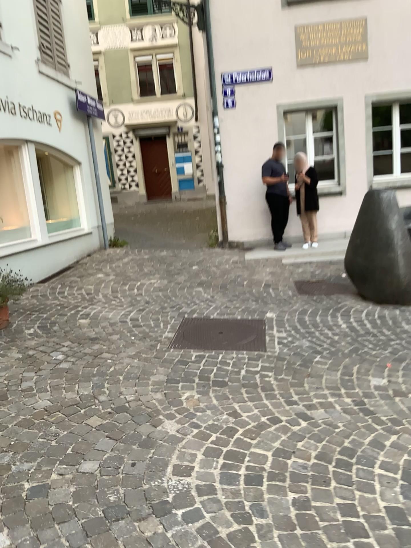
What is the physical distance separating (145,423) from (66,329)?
1852mm

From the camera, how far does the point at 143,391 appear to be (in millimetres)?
3074

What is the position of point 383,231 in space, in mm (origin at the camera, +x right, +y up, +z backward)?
(1800, 419, -4664)

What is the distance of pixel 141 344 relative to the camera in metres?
3.89

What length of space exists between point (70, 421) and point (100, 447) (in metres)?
0.34

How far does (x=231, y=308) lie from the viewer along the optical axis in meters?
4.76

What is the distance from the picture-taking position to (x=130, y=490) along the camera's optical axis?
2.12 m

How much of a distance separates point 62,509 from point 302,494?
1.07 meters

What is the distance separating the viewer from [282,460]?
234cm

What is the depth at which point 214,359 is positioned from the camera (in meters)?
3.58

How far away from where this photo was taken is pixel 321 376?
327 cm

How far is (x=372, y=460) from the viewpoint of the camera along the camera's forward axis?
2.38 meters

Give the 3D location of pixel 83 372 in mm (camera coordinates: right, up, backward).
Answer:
(-900, -733, -3355)

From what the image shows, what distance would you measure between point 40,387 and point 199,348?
4.15 feet

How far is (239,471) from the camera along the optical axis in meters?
2.26

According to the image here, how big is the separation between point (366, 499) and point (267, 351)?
5.53 feet

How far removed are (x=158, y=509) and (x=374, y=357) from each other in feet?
7.25

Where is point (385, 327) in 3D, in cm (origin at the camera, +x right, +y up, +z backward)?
(162, -50, -416)
